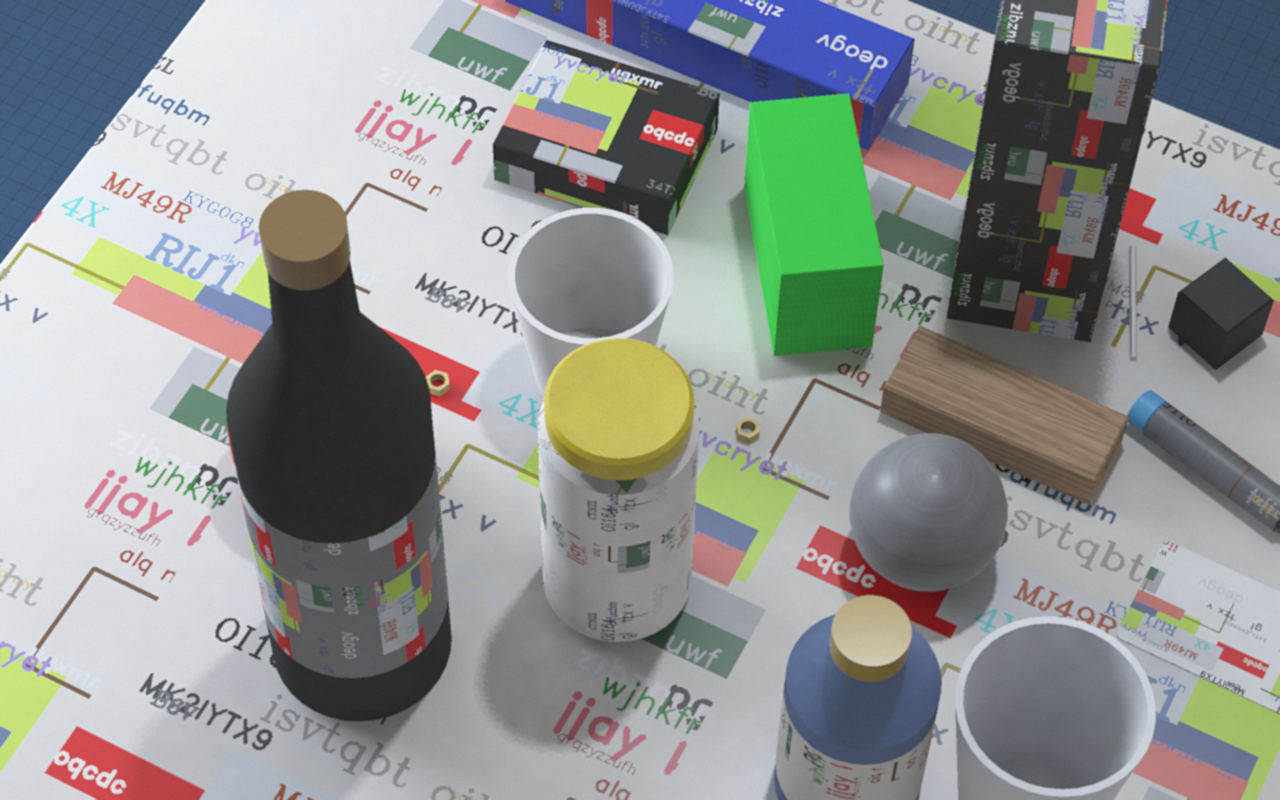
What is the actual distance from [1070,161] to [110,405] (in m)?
0.434

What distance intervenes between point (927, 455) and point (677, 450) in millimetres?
136

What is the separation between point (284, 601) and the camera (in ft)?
3.862

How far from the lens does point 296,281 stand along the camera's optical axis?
1.018 m

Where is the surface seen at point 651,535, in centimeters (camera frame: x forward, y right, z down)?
(119.4, 0.5, 5.4)

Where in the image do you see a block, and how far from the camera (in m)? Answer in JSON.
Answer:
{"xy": [812, 225], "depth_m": 1.309}

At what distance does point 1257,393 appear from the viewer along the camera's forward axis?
1.342 metres

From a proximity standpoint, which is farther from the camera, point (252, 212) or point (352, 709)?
point (252, 212)

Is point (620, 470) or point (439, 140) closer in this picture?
point (620, 470)

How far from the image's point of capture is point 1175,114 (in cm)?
142.5

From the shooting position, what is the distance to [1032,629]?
1.166 m

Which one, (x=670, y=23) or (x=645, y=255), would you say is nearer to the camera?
(x=645, y=255)

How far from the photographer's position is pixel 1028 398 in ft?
4.306

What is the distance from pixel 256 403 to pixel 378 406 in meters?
0.044

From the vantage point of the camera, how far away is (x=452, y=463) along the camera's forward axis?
1.317m

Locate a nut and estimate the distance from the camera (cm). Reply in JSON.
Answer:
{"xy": [744, 424], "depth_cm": 132.7}

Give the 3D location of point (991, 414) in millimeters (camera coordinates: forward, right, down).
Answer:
(1308, 153, 6)

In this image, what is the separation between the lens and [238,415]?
1098 millimetres
